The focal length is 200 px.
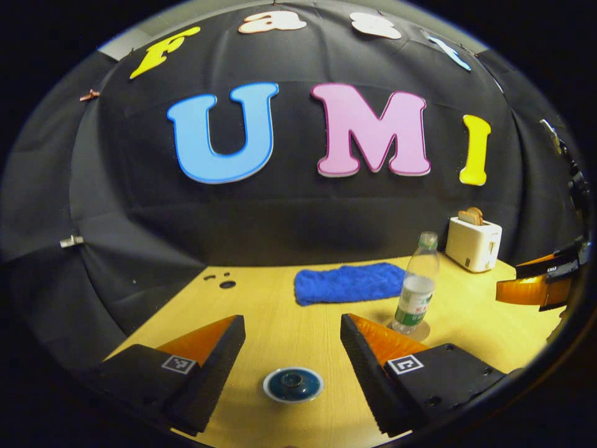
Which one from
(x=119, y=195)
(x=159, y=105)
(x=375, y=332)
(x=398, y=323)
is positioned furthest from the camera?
(x=119, y=195)

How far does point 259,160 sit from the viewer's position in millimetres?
506

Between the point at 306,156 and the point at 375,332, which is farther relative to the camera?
the point at 306,156

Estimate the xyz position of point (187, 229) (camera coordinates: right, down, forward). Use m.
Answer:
(-0.372, 0.017, 0.596)

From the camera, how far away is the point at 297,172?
527mm

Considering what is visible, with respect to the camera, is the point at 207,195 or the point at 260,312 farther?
the point at 207,195

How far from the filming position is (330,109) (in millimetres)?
453

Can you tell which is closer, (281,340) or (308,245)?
(281,340)

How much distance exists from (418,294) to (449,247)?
19.29 inches

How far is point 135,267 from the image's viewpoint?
0.54 metres

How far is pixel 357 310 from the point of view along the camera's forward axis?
16.24 inches

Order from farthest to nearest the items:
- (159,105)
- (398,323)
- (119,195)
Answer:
(119,195) > (159,105) > (398,323)

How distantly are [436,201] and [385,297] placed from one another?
40.3cm

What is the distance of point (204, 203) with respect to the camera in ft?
1.83

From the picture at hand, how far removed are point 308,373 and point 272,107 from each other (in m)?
0.66

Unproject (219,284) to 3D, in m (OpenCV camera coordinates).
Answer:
(-0.251, 0.219, 0.571)

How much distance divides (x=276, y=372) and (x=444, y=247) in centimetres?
73.8

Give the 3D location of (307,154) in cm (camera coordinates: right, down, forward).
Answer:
(2.6, -21.5, 50.8)

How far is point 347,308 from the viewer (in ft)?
1.40

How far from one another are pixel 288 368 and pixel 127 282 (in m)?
0.69

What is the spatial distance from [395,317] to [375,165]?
1.439 feet

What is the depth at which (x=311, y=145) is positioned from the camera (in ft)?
1.64

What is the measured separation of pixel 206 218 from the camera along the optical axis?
0.58 meters
